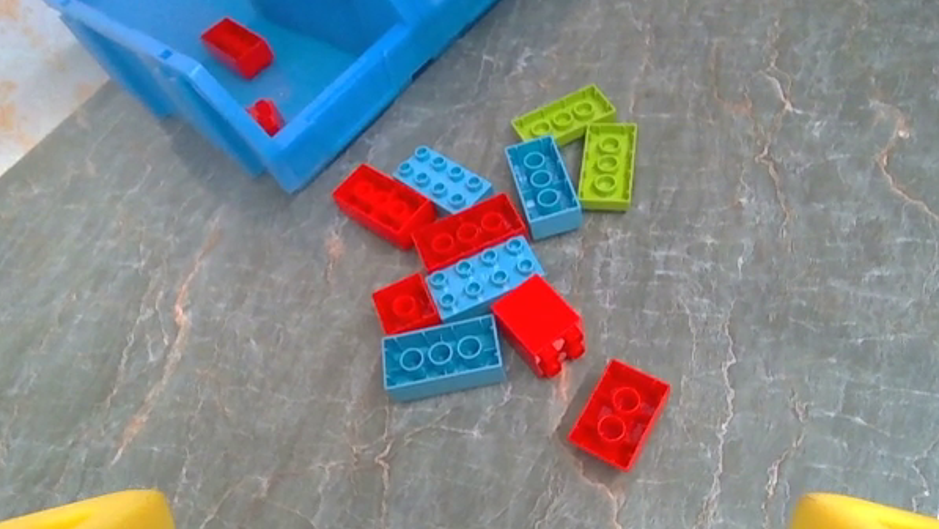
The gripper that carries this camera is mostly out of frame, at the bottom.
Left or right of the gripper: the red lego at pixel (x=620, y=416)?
Right
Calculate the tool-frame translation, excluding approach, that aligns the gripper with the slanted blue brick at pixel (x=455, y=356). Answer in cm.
Left by 1.3 centimeters; down by 10.4 centimeters
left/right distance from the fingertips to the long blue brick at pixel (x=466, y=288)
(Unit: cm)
Left by 0.7 centimeters
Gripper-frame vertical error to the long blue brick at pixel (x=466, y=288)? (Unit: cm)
Down by 7.9 centimeters
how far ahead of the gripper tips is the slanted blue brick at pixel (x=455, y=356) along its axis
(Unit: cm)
21.4 centimeters
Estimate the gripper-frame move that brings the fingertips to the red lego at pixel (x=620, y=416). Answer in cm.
Right by 6.8 centimeters; down by 11.2 centimeters; forward by 17.4 centimeters
